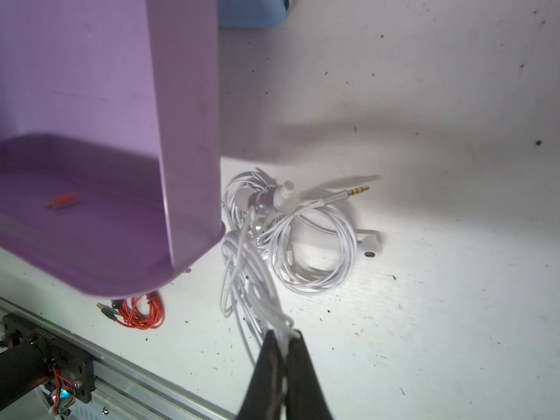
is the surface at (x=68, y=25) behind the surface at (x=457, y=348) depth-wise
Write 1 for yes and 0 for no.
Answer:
0
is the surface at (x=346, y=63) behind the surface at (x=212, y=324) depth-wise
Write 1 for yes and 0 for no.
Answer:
0
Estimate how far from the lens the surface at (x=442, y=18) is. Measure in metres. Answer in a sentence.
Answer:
Relative to the camera, the surface at (x=442, y=18) sits at a depth of 0.134 meters.
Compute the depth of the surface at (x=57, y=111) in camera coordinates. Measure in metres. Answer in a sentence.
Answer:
The surface at (x=57, y=111) is at a depth of 0.147 meters.
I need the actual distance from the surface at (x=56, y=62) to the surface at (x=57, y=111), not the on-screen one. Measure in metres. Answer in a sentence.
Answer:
The direct distance between the surface at (x=56, y=62) and the surface at (x=57, y=111) works out to 0.026 meters.
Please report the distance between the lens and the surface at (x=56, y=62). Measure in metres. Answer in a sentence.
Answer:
The distance between the lens and the surface at (x=56, y=62) is 0.139 meters.
